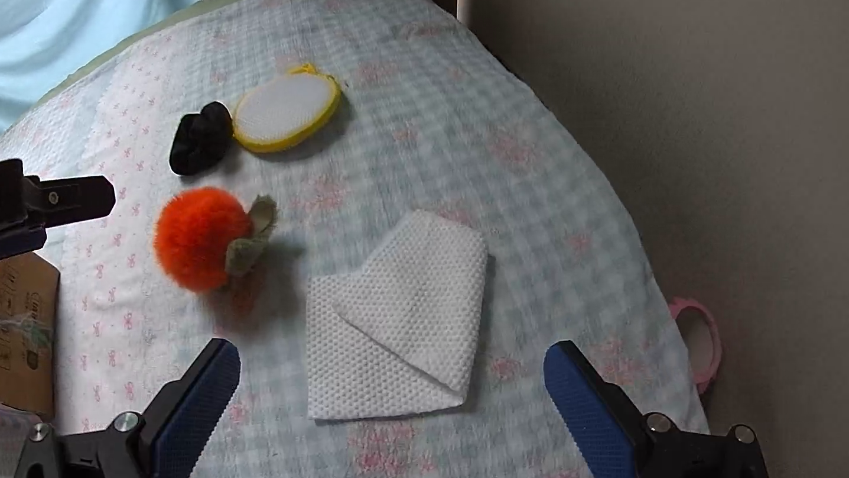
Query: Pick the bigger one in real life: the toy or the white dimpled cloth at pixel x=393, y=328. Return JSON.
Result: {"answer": "white dimpled cloth"}
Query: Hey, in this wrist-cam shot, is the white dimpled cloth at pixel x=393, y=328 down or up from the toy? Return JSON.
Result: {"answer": "down"}
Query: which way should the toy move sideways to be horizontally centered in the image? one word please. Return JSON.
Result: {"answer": "right"}
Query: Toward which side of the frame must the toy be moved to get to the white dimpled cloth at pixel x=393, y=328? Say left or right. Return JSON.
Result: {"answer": "right"}
